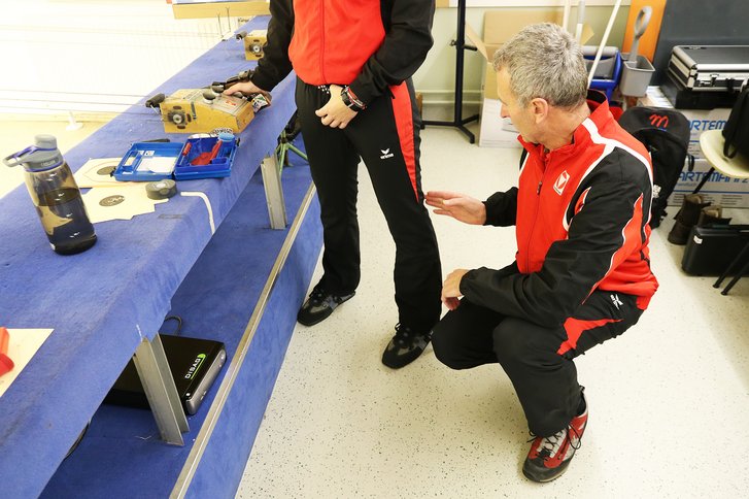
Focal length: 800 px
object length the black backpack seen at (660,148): 1.4 ft.
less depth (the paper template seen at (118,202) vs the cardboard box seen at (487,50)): The paper template.
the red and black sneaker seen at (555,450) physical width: 0.4 ft.
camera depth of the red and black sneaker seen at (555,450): 7.0 ft.
